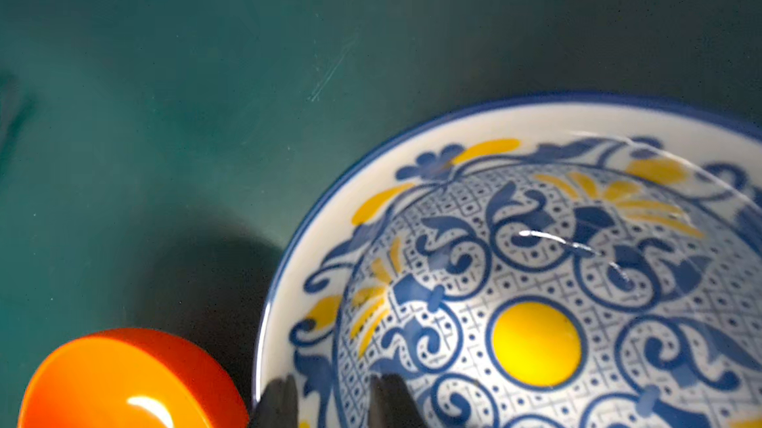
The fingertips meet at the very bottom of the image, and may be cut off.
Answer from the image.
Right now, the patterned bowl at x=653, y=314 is 0.084 metres from the gripper tips.
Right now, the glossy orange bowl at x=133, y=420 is 0.164 metres from the gripper tips.
